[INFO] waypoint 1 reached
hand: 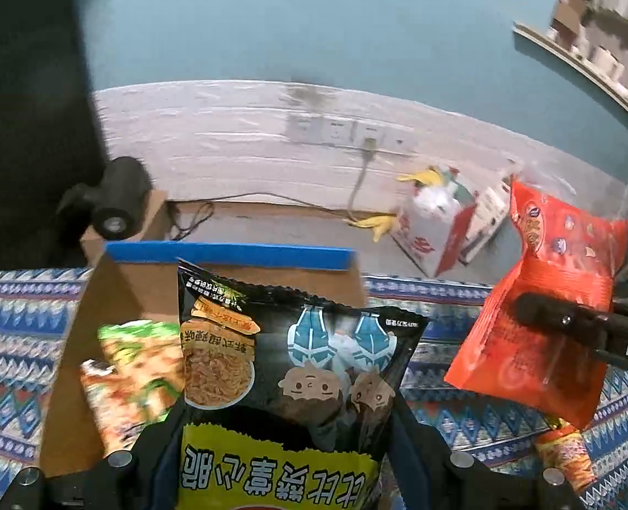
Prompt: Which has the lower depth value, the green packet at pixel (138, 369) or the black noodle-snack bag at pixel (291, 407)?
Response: black noodle-snack bag

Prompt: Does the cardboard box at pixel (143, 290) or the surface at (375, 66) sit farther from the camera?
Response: surface at (375, 66)

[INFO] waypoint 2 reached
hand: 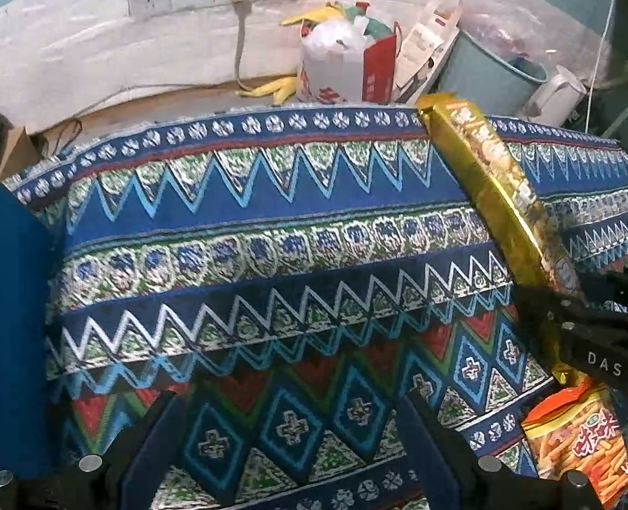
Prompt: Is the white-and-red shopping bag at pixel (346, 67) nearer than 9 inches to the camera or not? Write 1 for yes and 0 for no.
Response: 0

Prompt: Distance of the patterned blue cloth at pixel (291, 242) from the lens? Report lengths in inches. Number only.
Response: 6.8

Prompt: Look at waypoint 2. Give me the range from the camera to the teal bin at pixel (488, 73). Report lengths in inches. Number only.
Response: 22.7

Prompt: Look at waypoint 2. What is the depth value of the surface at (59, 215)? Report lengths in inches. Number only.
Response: 5.8

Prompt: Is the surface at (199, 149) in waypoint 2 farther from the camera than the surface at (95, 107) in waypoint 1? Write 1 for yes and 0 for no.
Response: 0

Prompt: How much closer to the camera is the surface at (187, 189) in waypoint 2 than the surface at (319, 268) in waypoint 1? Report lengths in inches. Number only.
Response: 4.7

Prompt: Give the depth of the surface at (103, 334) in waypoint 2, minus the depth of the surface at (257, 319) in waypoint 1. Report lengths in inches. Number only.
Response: 1.3

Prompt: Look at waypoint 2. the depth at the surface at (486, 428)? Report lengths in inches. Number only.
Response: 6.1

